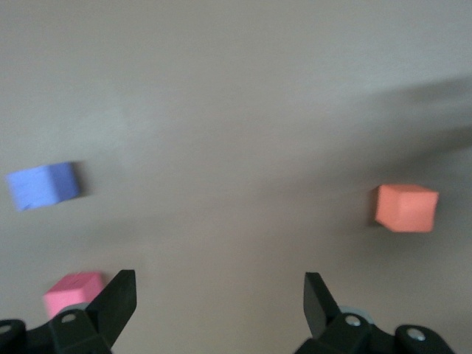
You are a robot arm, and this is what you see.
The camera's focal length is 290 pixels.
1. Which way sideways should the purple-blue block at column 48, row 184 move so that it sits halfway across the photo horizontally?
Right
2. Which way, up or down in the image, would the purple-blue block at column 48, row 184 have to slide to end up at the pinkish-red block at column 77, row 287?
Down
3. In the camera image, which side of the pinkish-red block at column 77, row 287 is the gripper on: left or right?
Right
